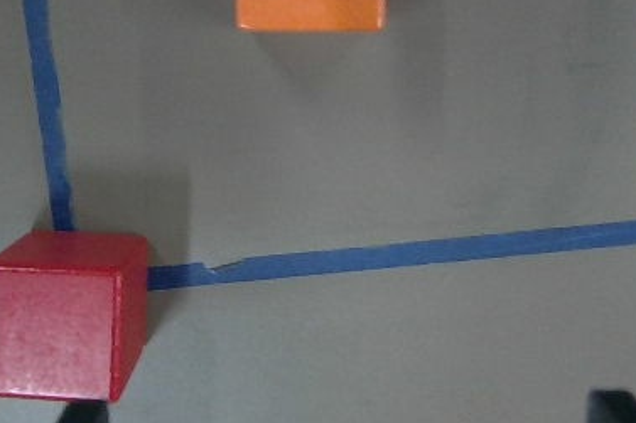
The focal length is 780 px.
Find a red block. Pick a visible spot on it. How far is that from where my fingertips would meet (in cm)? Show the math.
Where the fingertips would meet: at (344, 417), depth ~ 16.0 cm
Red block: at (66, 290), depth ~ 26.9 cm
Ahead = object depth - fingertip depth = 26.9 - 16.0 = 10.9 cm
Right of the fingertips ~ -8.8 cm
Down from the fingertips ~ -0.3 cm
Distance = sqrt(ahead**2 + right**2 + down**2) = sqrt(10.9**2 + (-8.8)**2 + (-0.3)**2) = 14.0 cm
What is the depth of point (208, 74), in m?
0.31
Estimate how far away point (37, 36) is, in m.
0.31
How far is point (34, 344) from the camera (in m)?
0.27
